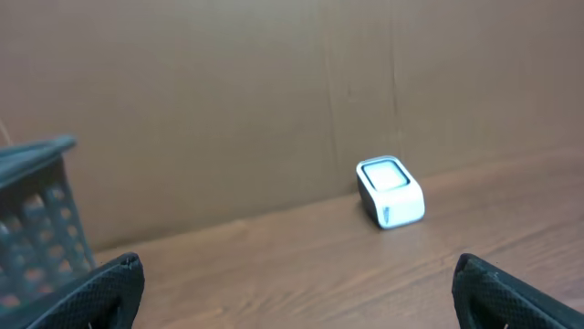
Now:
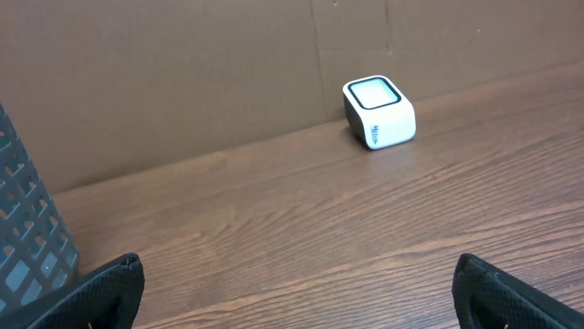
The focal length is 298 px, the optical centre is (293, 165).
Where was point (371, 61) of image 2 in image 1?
[382, 142]
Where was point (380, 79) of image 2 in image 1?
[391, 162]
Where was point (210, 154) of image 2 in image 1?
[230, 223]
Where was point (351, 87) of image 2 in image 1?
[364, 168]
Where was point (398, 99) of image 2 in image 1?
[407, 181]
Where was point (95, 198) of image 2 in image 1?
hidden
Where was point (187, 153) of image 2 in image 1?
[209, 221]
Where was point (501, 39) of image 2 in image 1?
[500, 124]
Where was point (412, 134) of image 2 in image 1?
[422, 215]
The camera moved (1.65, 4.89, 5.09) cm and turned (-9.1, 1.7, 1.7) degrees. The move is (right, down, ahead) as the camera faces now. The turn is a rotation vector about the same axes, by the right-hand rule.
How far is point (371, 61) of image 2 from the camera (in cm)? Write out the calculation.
Match in image 1: (382, 142)
Lens distortion: small
Without the rotation = (382, 142) rotated by (9.1, -1.7, -1.7) degrees = (373, 91)
Disparity in y = 91 - 61 = 30 px
Pixels from centre = 91 - 165 = -74 px
Depth = (focal length · move down - pixels from centre · move ahead) / disparity = (298 · 4.89 - (-74) · 5.09) / 30 = (1457.22 - (-376.66)) / 30 = 1833.88 / 30 = 61.1 cm
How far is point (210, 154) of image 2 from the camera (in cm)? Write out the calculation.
Match in image 1: (230, 223)
Lens distortion: small
Without the rotation = (230, 223) rotated by (9.1, -1.7, -1.7) degrees = (223, 177)
Disparity in y = 177 - 154 = 23 px
Pixels from centre = 177 - 165 = 12 px
Depth = (focal length · move down - pixels from centre · move ahead) / disparity = (298 · 4.89 - 12 · 5.09) / 23 = (1457.22 - 61.08) / 23 = 1396.14 / 23 = 60.7 cm
